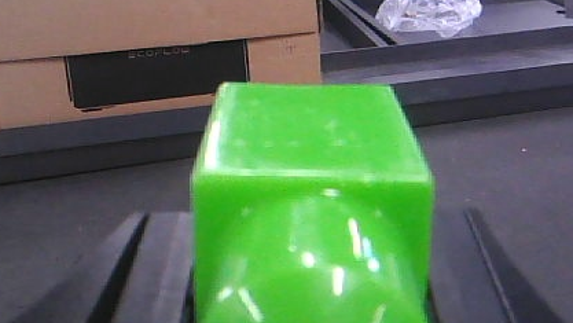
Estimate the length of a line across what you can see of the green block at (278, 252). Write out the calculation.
Real size ~ 3.0 cm
Opposite edges: (194, 252), (429, 252)
Apparent size = 429 - 194 = 235 px
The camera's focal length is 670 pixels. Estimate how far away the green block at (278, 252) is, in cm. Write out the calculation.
Depth = focal length * real size / apparent size = 670 * 3.0 / 235 = 8.6 cm
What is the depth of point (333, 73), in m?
1.196
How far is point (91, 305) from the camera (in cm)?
8.4
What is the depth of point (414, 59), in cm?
124.9
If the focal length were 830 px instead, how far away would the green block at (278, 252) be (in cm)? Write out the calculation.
Depth = focal length * real size / apparent size = 830 * 3.0 / 235 = 10.6 cm
